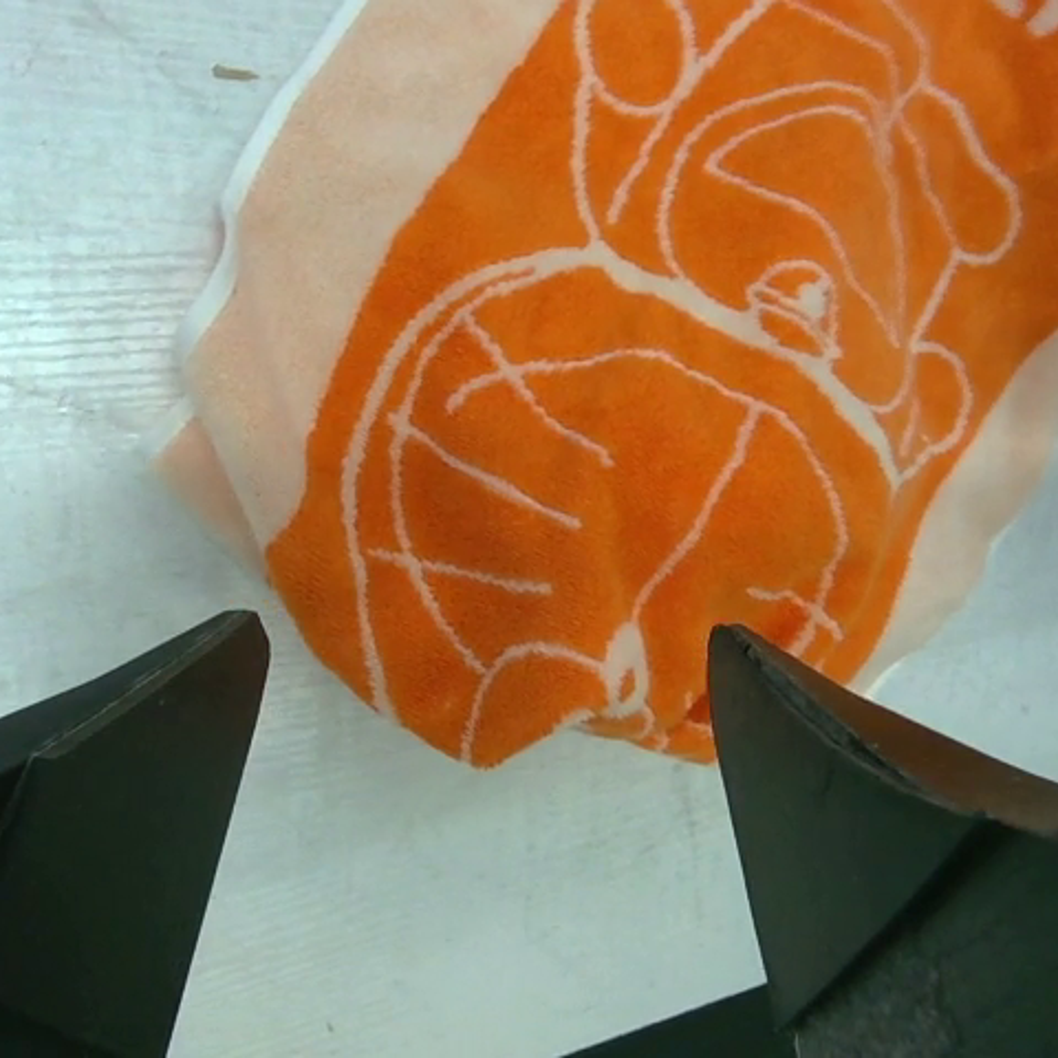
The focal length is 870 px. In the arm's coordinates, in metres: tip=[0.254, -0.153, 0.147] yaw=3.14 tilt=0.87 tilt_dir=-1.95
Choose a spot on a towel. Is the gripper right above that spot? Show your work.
Towel: at (620, 325)
Going straight down, the gripper lands at: (346, 565)
Error right in the image ≈ 0.086 m
Error up in the image ≈ 0.073 m
Image right, in the arm's axes = (cos(yaw), sin(yaw)) = (cos(3.14), sin(3.14)) = (-1.000, 0.002)
Image up, in the arm's axes = (-sin(yaw), cos(yaw)) = (-0.002, -1.000)
Move = error right * image right + error up * image up = 0.086 * (-1.000, 0.002) + 0.073 * (-0.002, -1.000) = (-0.086, -0.073) m
Target = tip + move = (0.254, -0.153) + (-0.086, -0.073) = (0.168, -0.226) m
Distance to move = sqrt((-0.086)^2 + (-0.073)^2) = 0.113 m
Lined up (within 0.02 m)? 0.113 >= 0.02, so no
